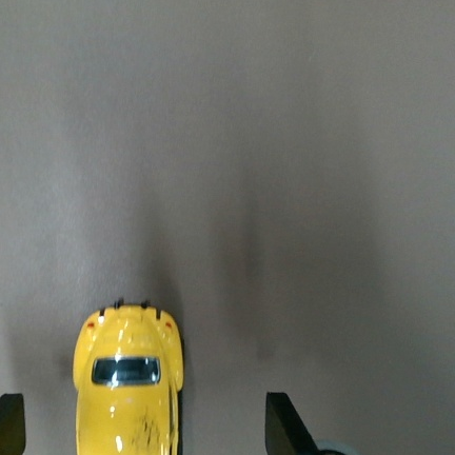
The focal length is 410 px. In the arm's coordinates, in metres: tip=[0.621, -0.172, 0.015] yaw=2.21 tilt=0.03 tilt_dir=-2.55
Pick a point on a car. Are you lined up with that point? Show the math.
Car: pixel (127, 362)
Spot straight below the gripper: (146, 401)
Gap right in the image ≈ -0.006 m
Gap up in the image ≈ 0.019 m
Image right, in the arm's axes = (cos(yaw), sin(yaw)) = (cos(2.21), sin(2.21)) = (-0.597, 0.803)
Image up, in the arm's axes = (-sin(yaw), cos(yaw)) = (-0.803, -0.597)
Move = gap right × image right + gap up × image up = -0.006 × (-0.597, 0.803) + 0.019 × (-0.803, -0.597) = (-0.012, -0.016) m
Goal = tip + move = (0.621, -0.172) + (-0.012, -0.016) = (0.609, -0.188) m
Length of the move = √((-0.012)² + (-0.016)²) = 0.02000 m
Lined up (within 0.02 m)? 0.02000 ≥ 0.02, so no
